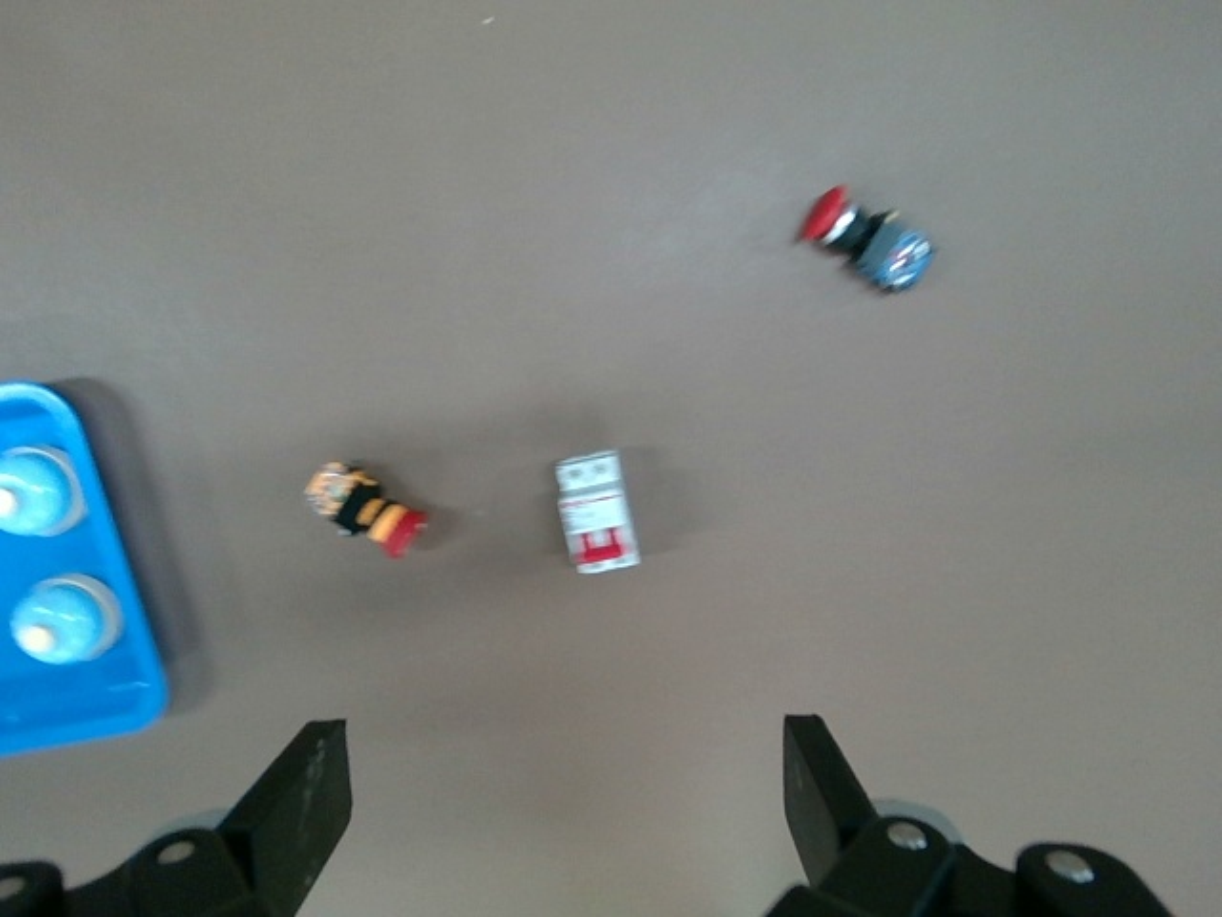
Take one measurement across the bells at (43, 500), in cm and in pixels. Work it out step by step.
Physical size ≈ 6.2 cm
Endpoints: (43, 447), (43, 535)
Size in the image = 535 - 447 = 88 px
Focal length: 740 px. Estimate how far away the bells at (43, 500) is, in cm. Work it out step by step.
Depth = focal length * physical size / size in the image = 740 * 6.2 / 88 = 52.1 cm
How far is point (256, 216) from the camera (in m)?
0.50
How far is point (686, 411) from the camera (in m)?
0.52
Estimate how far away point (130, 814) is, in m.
0.59
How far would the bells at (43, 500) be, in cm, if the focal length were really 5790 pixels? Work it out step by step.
Depth = focal length * physical size / size in the image = 5790 * 6.2 / 88 = 407.9 cm
